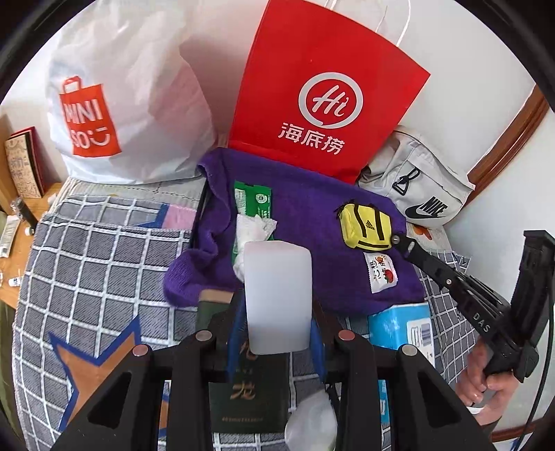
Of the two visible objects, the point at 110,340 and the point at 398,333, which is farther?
the point at 398,333

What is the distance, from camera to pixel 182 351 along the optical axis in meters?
0.064

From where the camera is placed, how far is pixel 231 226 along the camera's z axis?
0.264 meters

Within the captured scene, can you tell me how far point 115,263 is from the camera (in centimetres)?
19.5

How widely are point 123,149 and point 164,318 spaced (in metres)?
0.185

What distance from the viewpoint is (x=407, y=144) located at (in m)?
0.293

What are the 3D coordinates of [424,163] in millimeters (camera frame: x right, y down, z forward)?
(281, -144, 305)

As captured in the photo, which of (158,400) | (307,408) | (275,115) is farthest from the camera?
(275,115)

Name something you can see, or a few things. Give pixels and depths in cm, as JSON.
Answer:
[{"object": "dark green booklet", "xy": [248, 392], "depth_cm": 13.1}, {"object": "blue tissue pack", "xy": [399, 326], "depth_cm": 20.8}, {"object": "frosted white block", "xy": [278, 295], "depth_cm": 9.4}]

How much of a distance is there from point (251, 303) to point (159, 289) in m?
0.157

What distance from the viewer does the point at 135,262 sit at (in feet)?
0.673

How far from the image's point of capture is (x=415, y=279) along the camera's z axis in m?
0.290

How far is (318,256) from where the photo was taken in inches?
11.22

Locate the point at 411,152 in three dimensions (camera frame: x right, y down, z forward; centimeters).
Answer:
(24.9, -16.0, 30.2)

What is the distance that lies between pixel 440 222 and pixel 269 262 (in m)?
0.535

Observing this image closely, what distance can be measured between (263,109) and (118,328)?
309mm

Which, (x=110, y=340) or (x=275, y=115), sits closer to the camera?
(x=110, y=340)

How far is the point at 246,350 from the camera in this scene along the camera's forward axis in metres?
0.148
